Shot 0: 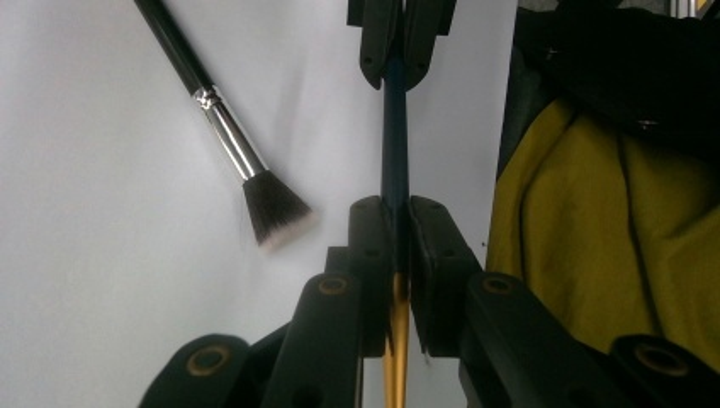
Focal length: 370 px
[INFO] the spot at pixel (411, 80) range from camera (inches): 4.4
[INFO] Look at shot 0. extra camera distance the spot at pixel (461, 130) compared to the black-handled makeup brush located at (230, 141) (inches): 1.1
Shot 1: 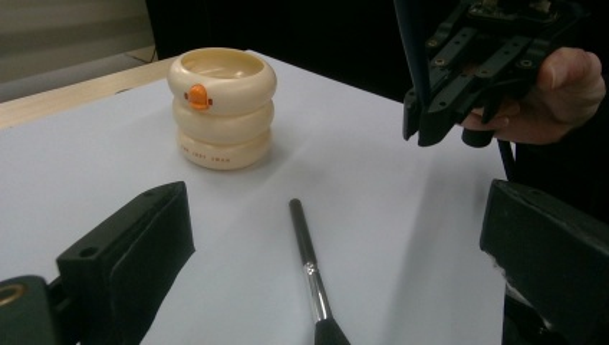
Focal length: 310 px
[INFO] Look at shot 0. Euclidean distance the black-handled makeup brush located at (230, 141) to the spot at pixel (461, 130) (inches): 4.4
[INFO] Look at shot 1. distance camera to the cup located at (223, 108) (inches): 10.8
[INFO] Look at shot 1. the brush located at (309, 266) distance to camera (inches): 9.4
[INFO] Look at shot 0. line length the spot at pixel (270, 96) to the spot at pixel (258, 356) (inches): 5.5
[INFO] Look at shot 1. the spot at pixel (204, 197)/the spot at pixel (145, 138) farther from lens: spot at pixel (145, 138)
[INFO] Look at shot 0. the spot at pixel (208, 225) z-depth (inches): 6.4
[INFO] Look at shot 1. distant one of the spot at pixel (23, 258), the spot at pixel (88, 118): spot at pixel (88, 118)
